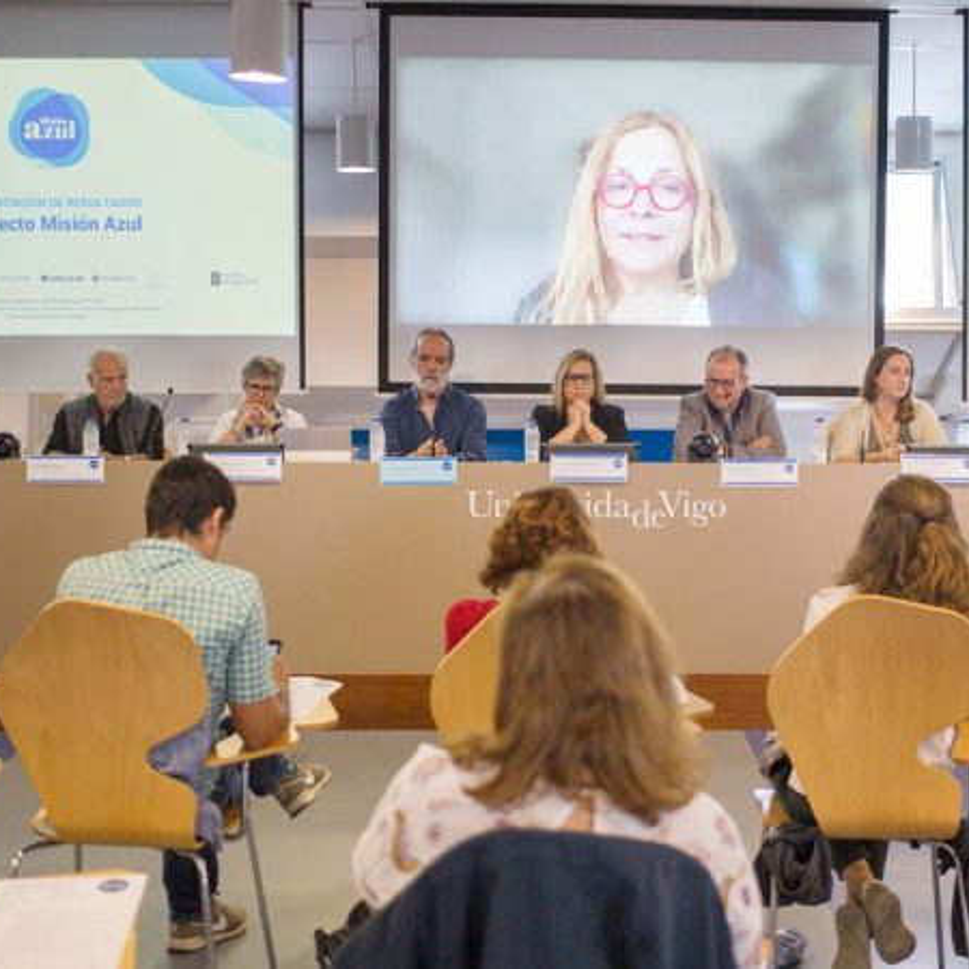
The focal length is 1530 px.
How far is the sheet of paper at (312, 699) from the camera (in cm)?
324.2
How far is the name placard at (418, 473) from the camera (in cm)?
542.2
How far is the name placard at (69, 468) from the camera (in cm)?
538.7
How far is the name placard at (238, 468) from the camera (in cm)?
539.1
